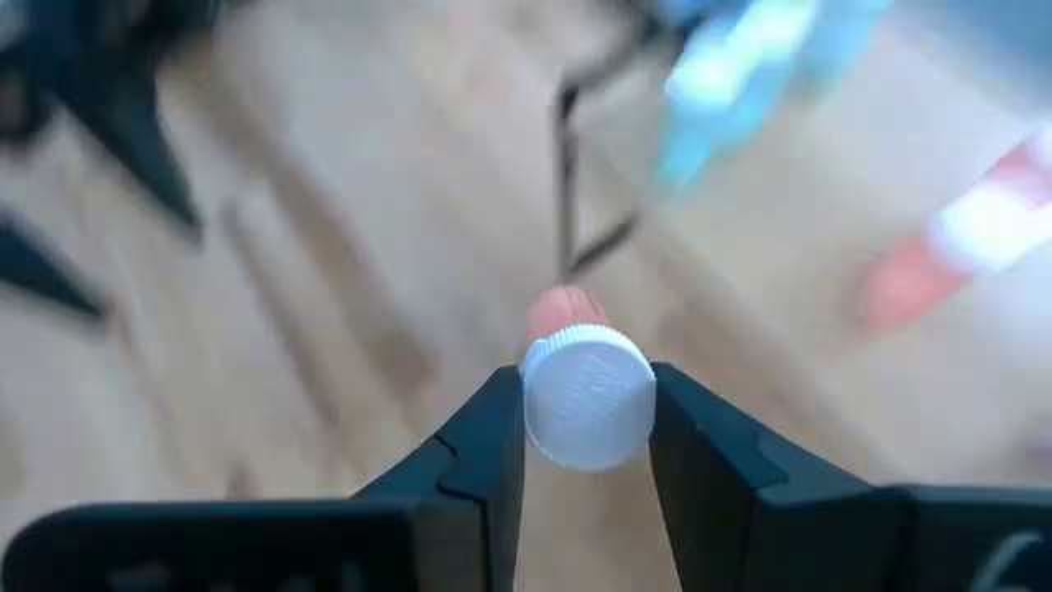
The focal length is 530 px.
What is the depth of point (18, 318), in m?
0.399
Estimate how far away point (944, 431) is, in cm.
33.3
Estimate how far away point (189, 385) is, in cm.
37.1
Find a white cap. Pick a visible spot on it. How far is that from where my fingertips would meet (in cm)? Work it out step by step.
Where the fingertips would meet: pixel (587, 388), depth ≈ 10.9 cm
White cap: pixel (589, 383), depth ≈ 9.4 cm
Forward = object depth − fingertip depth = 9.4 − 10.9 = -1.5 cm
Right of the fingertips ≈ -0.1 cm
Down from the fingertips ≈ -0.3 cm
Total distance = √(forward² + right² + down²) = √((-1.5)² + (-0.1)² + (-0.3)²) = 1.5 cm
